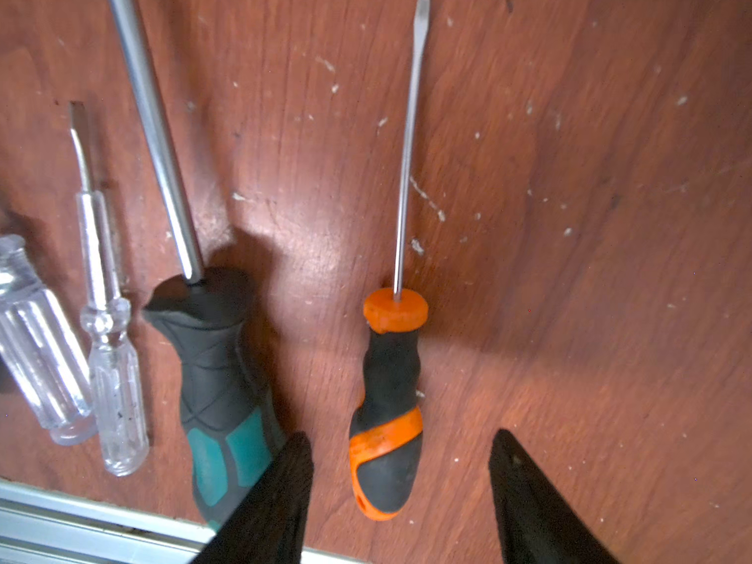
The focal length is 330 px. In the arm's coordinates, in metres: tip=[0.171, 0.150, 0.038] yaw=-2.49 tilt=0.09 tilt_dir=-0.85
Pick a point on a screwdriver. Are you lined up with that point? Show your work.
Screwdriver: pixel (385, 422)
Going straight down, the gripper lands at: (409, 418)
Error right in the image: about -0.007 m
Error up in the image: about -0.001 m
Image right, in the arm's axes = (cos(yaw), sin(yaw)) = (cos(-2.49), sin(-2.49)) = (-0.795, -0.606)
Image up, in the arm's axes = (-sin(yaw), cos(yaw)) = (0.606, -0.795)
Move = error right * image right + error up * image up = -0.007 * (-0.795, -0.606) + (-0.001) * (0.606, -0.795) = (0.005, 0.005) m
Target = tip + move = (0.171, 0.150) + (0.005, 0.005) = (0.176, 0.155) m
Length of the move = sqrt(0.005^2 + 0.005^2) = 0.007 m
Lined up (within 0.02 m)? 0.007 < 0.02, so yes
